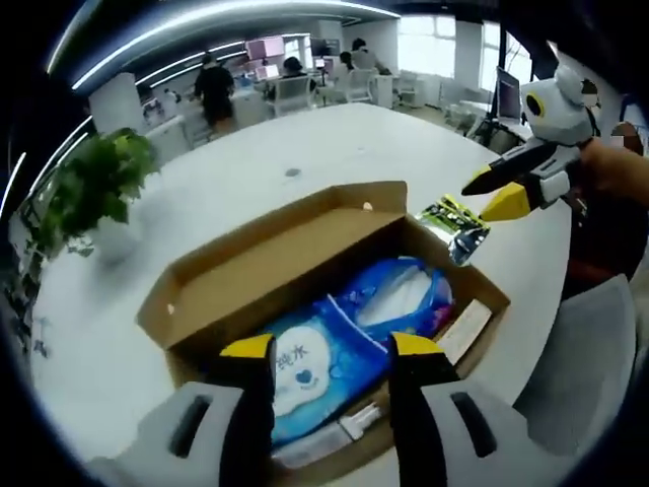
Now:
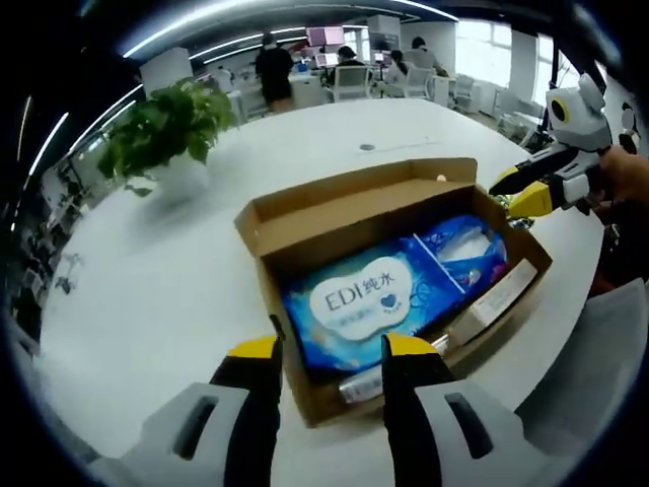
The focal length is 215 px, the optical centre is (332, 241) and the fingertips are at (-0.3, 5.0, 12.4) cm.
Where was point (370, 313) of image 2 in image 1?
[286, 391]
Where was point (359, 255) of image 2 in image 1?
[270, 326]
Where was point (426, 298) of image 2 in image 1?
[348, 368]
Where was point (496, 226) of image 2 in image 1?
[435, 263]
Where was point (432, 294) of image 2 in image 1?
[354, 363]
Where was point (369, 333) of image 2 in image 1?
[289, 409]
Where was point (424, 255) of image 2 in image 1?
[340, 320]
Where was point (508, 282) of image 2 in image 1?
[457, 329]
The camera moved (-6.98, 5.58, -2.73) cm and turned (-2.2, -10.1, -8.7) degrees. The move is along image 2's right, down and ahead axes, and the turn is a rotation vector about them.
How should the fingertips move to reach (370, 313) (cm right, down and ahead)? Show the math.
In image 1: (286, 391)
Lens distortion: too large to triangulate
Estimated depth ≈ 20.1 cm
Right of the camera ≈ 3.8 cm
Down from the camera ≈ 7.1 cm
From the fingertips = (right, down, depth) - fingertips = (3.8, 7.1, 20.1) - (-0.3, 5.0, 12.4) = (4.1, 2.1, 7.7) cm
Is that point where the fingertips would close? no
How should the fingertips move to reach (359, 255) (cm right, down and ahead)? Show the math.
In image 1: (270, 326)
Lens distortion: too large to triangulate
Estimated depth ≈ 23.9 cm
Right of the camera = (x - centre x) · depth / focal length = (359 - 332) · 23.9 / 215 = 3.0 cm
Down from the camera = (y - centre y) · depth / focal length = (255 - 241) · 23.9 / 215 = 1.6 cm
From the fingertips = (right, down, depth) - fingertips = (3.0, 1.6, 23.9) - (-0.3, 5.0, 12.4) = (3.3, -3.4, 11.5) cm
Is that point where the fingertips would close? no
